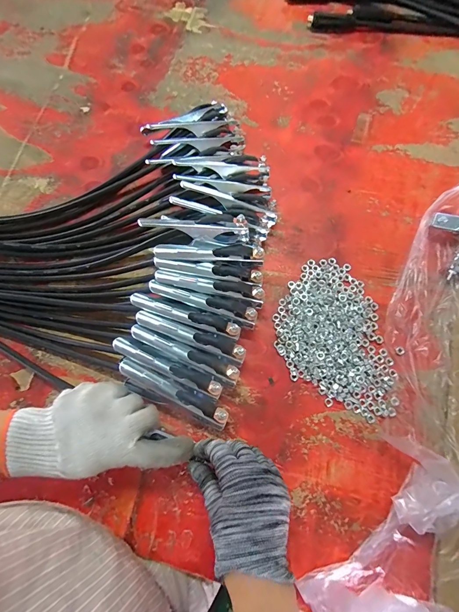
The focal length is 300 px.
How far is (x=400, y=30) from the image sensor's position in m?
0.52

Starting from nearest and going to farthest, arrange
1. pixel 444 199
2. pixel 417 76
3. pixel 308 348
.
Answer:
pixel 308 348, pixel 444 199, pixel 417 76

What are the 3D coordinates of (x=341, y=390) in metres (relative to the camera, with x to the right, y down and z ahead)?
(0.140, 0.106, 0.369)

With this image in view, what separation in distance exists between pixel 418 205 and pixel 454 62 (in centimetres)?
29.3

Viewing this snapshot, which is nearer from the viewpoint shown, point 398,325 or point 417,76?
point 398,325

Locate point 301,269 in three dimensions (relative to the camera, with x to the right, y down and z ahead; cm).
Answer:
(10.1, -5.2, 41.6)

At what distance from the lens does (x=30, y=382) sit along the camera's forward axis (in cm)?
39.1

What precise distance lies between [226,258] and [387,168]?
0.30 meters

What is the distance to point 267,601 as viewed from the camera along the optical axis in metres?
0.23

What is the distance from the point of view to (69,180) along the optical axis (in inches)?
18.52

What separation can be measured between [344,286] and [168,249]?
0.24 m

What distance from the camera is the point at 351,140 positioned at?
0.47 meters

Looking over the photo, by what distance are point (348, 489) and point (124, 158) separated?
1.871 ft

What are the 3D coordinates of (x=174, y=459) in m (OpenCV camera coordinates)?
(-0.056, 0.155, 0.298)

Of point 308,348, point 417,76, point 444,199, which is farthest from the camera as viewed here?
point 417,76

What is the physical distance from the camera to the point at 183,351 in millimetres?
354

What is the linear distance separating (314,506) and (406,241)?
0.37 meters

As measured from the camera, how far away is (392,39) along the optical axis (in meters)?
0.52

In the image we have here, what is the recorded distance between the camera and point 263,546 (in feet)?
0.79

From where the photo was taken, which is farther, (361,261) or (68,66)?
(68,66)

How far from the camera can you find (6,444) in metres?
0.28

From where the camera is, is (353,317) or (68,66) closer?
(353,317)

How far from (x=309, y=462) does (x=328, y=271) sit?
0.811 feet
